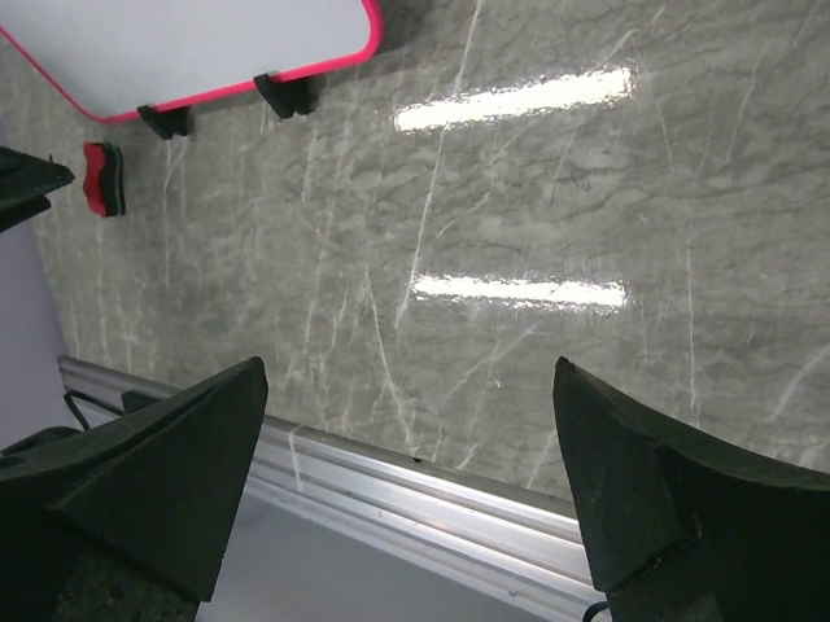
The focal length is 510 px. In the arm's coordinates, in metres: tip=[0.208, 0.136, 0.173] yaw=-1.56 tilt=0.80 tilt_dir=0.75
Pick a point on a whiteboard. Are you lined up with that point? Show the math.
Whiteboard: pixel (117, 57)
Where the gripper would land, going straight down: (591, 266)
Offset right in the image ≈ -0.343 m
Offset up in the image ≈ 0.126 m
Image right, in the arm's axes = (cos(yaw), sin(yaw)) = (cos(-1.56), sin(-1.56)) = (0.011, -1.000)
Image up, in the arm's axes = (-sin(yaw), cos(yaw)) = (1.000, 0.011)
Move = offset right × image right + offset up × image up = -0.343 × (0.011, -1.000) + 0.126 × (1.000, 0.011) = (0.122, 0.344) m
Goal = tip + move = (0.208, 0.136) + (0.122, 0.344) = (0.330, 0.480) m
Distance to move = √(0.122² + 0.344²) = 0.365 m
Lined up (within 0.02 m)? 0.365 ≥ 0.02, so no
